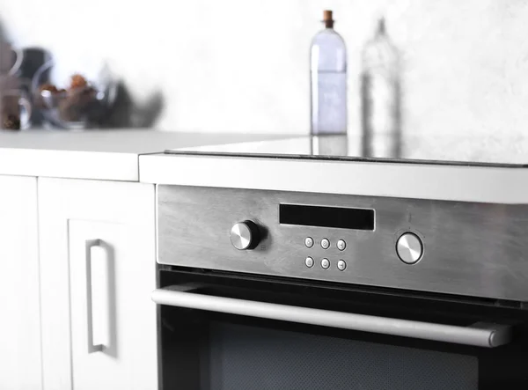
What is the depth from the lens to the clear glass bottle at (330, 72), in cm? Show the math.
Opposite edges: (328, 10), (327, 134)
True size across the line of sight ≈ 19.5 cm
Apparent size = √((328 − 327)² + (134 − 10)²) = 124 px
Focal length ≈ 1230 px
Depth = focal length × true size / apparent size = 1230 × 19.5 / 124 = 193.4 cm
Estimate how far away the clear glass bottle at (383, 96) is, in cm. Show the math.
Opposite edges: (381, 17), (381, 156)
True size across the line of sight ≈ 22.1 cm
Apparent size = 156 − 17 = 139 px
Depth = focal length × true size / apparent size = 1230 × 22.1 / 139 = 195.6 cm
